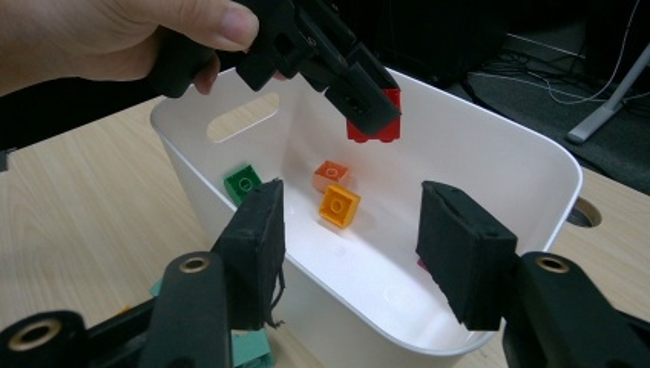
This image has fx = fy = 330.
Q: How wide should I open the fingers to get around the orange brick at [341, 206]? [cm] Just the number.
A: 3.8
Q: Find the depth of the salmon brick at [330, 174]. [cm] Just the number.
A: 36.8
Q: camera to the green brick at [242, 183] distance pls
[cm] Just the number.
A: 33.7
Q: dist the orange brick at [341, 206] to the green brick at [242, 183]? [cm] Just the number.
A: 10.2
